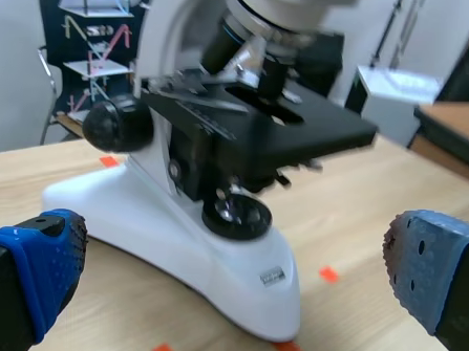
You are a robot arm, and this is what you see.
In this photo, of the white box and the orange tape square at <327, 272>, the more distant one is the white box.
